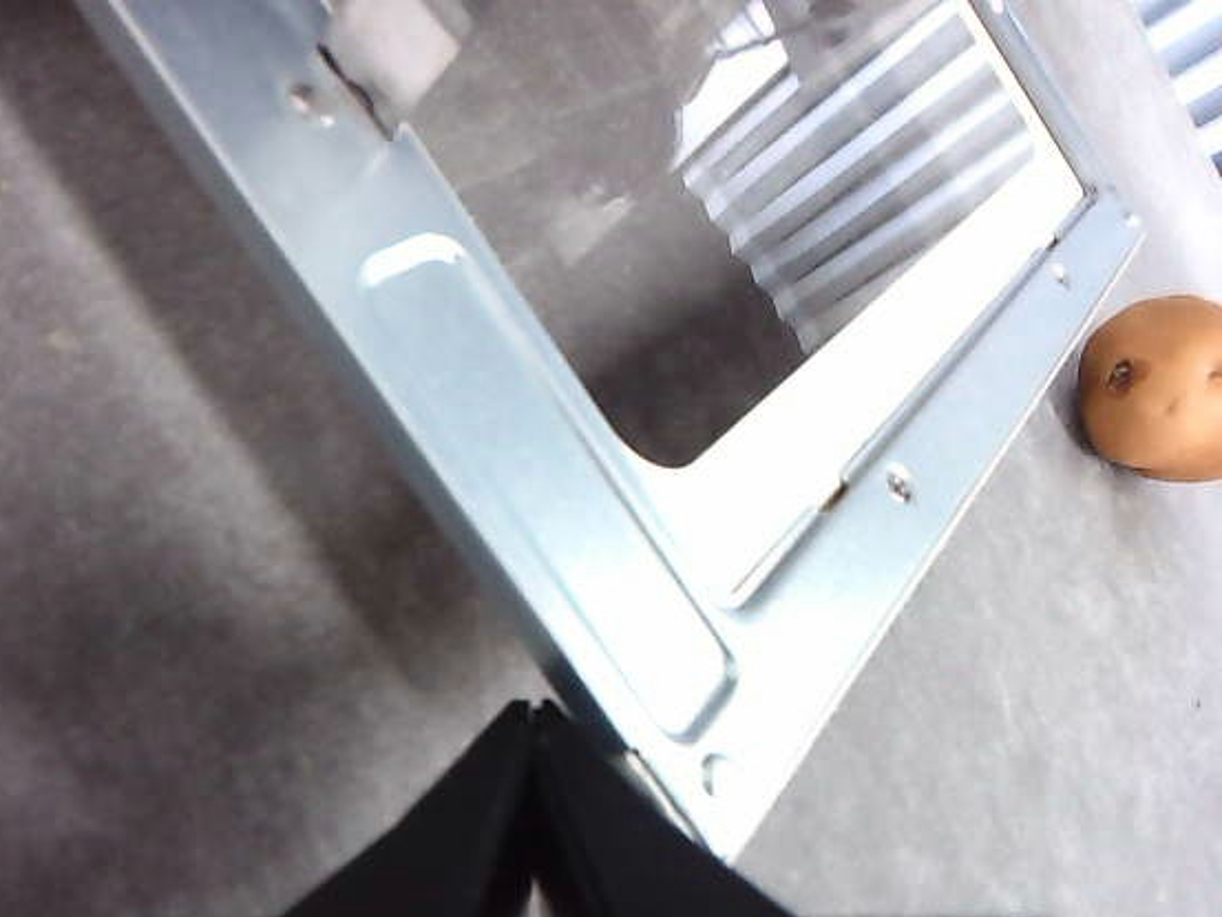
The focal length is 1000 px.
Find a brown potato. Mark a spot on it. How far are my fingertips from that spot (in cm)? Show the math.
Where the fingertips would meet: at (539, 772), depth ≈ 12.3 cm
Brown potato: at (1150, 365), depth ≈ 33.2 cm
Ahead = object depth − fingertip depth = 33.2 − 12.3 = 20.9 cm
Right of the fingertips ≈ 20.3 cm
Down from the fingertips ≈ -8.4 cm
Straight-line distance = √(ahead² + right² + down²) = √(20.9² + 20.3² + (-8.4)²) = 30.3 cm
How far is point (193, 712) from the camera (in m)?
0.138
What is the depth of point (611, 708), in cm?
12.1
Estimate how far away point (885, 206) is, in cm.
31.6
